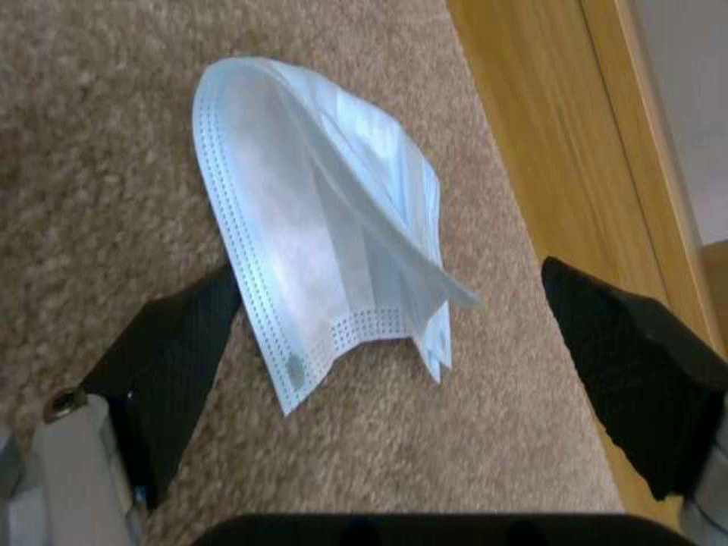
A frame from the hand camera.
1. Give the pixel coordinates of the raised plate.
No raised plate in view, so I can't say.
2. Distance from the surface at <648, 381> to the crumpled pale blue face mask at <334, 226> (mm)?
98 millimetres or so.
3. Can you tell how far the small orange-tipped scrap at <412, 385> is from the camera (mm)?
This photo doesn't show any small orange-tipped scrap.
